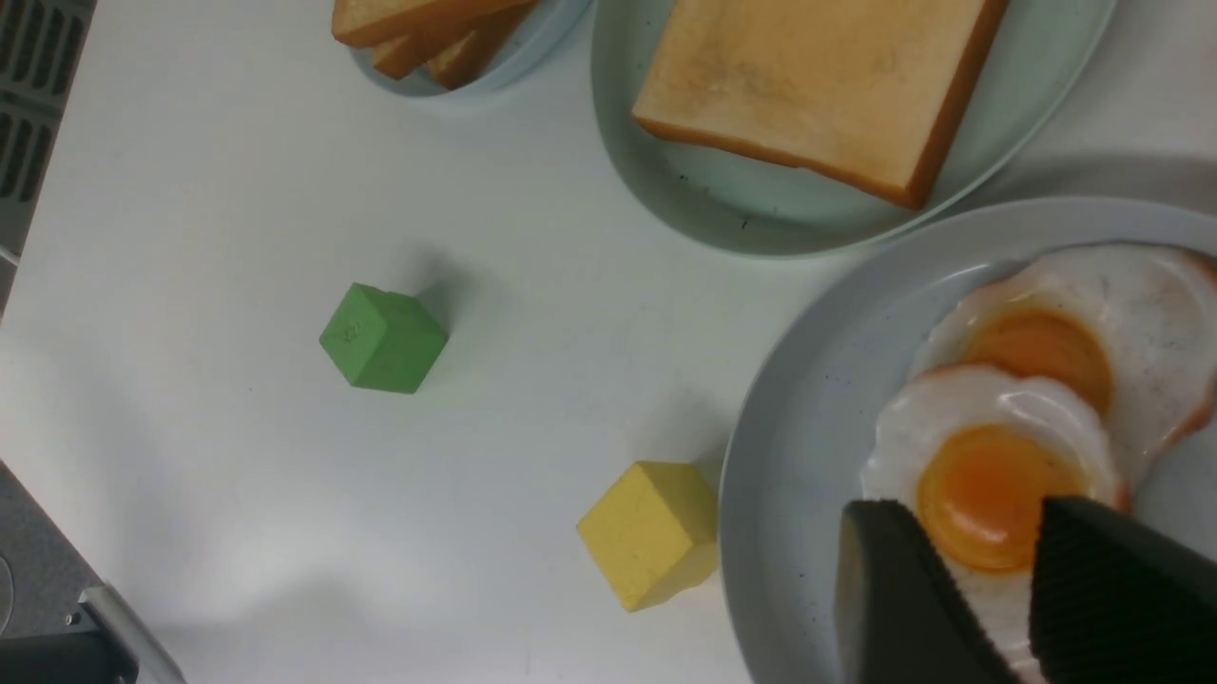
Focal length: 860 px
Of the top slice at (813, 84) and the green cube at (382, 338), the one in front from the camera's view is the top slice.
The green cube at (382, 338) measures 0.05 m across.
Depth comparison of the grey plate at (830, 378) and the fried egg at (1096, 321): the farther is the grey plate.
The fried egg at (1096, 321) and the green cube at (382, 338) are 0.27 m apart.
